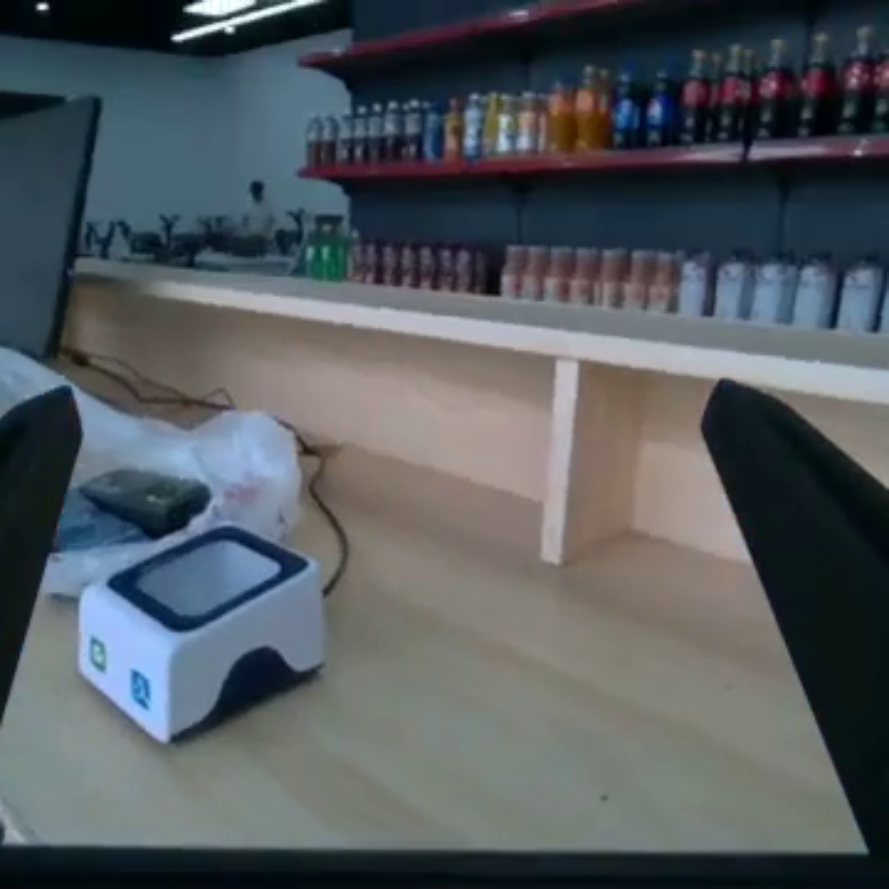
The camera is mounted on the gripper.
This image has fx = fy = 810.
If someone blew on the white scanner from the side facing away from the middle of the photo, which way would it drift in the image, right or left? Right
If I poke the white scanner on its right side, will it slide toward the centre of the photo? No
